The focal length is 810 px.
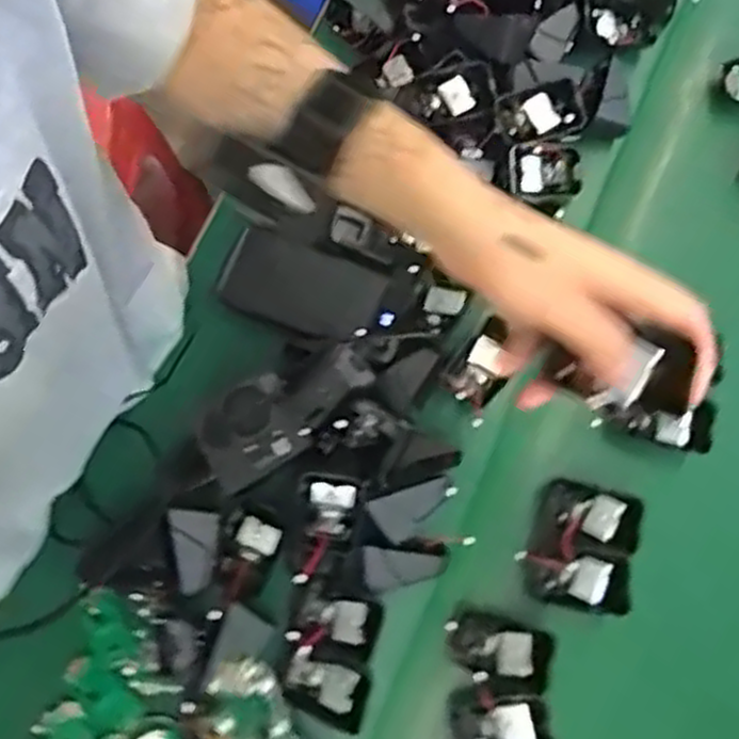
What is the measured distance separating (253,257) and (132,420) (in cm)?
16.5

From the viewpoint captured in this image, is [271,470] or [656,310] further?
[271,470]

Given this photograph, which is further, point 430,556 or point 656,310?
point 430,556

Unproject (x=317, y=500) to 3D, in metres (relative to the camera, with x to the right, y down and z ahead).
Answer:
(-0.040, 0.093, 0.598)

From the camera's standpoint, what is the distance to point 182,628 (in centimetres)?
57.2

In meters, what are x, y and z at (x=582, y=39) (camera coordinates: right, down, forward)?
(0.185, -0.289, 0.695)

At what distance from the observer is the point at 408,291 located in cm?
65.3

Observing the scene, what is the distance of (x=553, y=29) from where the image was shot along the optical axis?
691 mm

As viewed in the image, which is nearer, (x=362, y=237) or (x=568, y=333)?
(x=568, y=333)

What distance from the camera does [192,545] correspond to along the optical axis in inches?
23.83

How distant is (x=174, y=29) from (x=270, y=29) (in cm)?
5.0

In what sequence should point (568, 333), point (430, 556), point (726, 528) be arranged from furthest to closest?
point (726, 528) → point (430, 556) → point (568, 333)

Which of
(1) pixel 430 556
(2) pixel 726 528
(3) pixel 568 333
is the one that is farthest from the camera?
(2) pixel 726 528

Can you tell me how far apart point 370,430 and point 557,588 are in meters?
0.189

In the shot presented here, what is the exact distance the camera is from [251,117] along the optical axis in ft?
1.338

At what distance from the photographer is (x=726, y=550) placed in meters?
0.700

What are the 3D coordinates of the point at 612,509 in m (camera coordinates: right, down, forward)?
(0.183, 0.103, 0.649)

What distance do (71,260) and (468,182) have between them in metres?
0.188

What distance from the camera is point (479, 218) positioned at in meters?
0.384

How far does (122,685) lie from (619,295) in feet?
1.531

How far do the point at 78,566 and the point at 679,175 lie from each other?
61.5 centimetres

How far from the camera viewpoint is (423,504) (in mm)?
609

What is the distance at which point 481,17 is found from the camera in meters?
0.649
